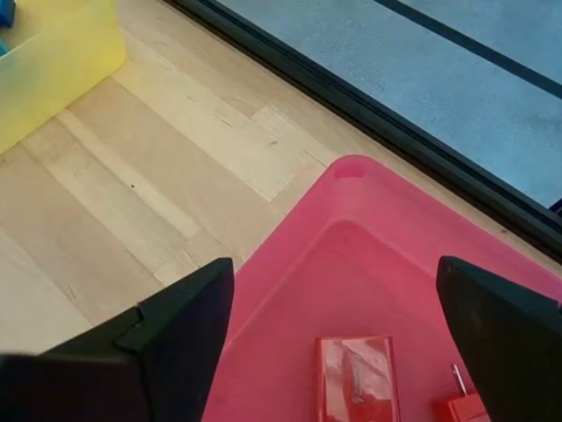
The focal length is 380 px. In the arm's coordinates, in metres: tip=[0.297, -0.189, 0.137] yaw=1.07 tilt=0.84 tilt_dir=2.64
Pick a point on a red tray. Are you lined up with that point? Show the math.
Red tray: at (401, 293)
Going straight down, the gripper lands at: (322, 341)
Offset right in the picture: about 0.055 m
Offset up in the picture: about 0.037 m
Picture right, in the arm's axes = (cos(yaw), sin(yaw)) = (cos(1.07), sin(1.07)) = (0.480, 0.877)
Picture up, in the arm's axes = (-sin(yaw), cos(yaw)) = (-0.877, 0.480)
Move = offset right * picture right + offset up * picture up = 0.055 * (0.480, 0.877) + 0.037 * (-0.877, 0.480) = (-0.006, 0.066) m
Target = tip + move = (0.297, -0.189) + (-0.006, 0.066) = (0.291, -0.123) m
Length of the move = sqrt((-0.006)^2 + 0.066^2) = 0.066 m
Lined up (within 0.02 m)? 0.066 >= 0.02, so no
